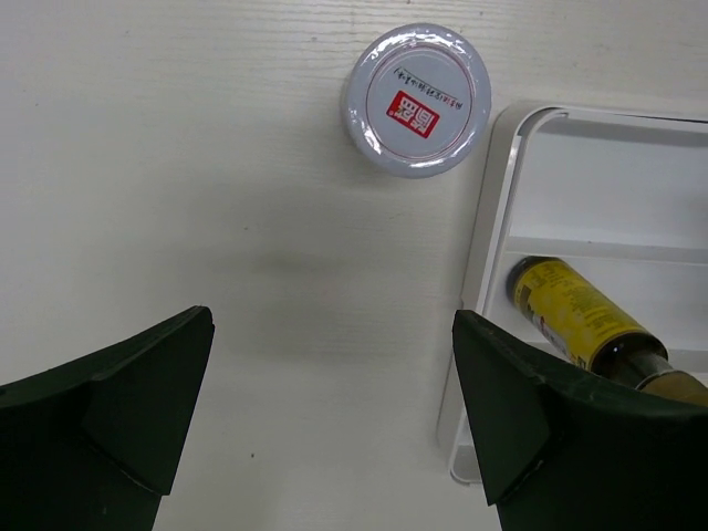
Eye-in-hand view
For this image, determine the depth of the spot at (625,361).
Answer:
About 19.6 centimeters.
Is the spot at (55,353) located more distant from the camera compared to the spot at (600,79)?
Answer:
Yes.
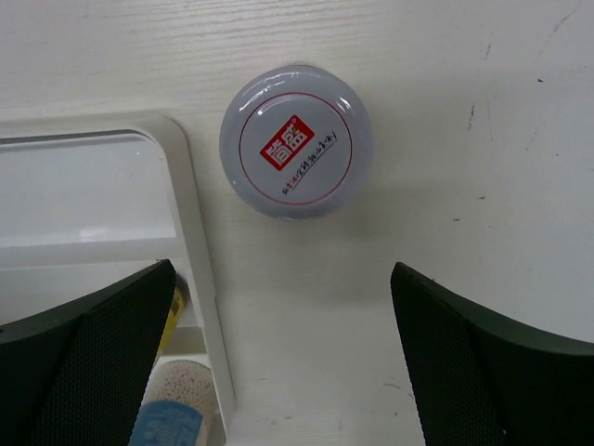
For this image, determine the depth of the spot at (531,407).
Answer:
About 6.2 centimeters.
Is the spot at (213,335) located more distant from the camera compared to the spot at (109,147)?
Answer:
Yes.
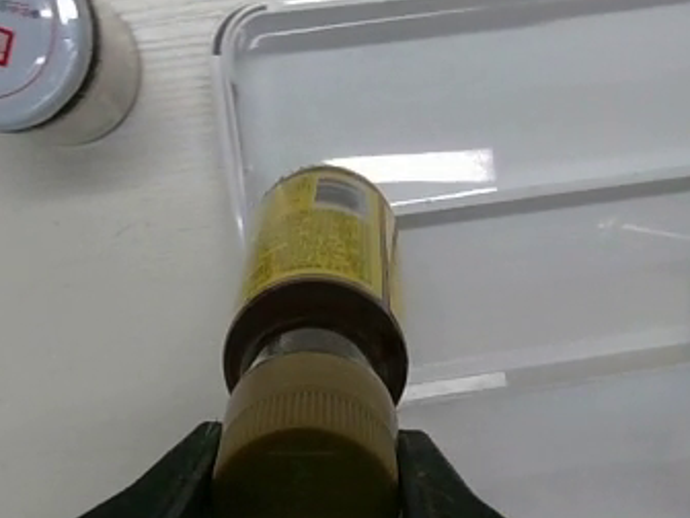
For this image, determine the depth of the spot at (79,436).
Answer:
About 36.4 centimeters.
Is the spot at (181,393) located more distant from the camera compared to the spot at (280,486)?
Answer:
Yes.
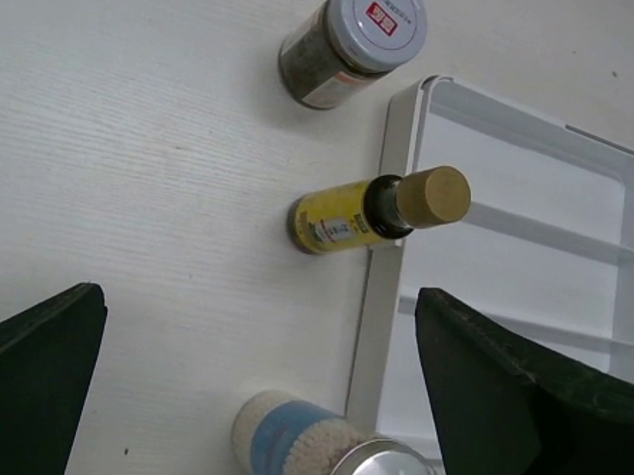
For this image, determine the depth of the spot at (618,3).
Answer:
About 57.8 centimeters.
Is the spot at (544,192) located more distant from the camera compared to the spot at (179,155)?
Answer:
Yes.
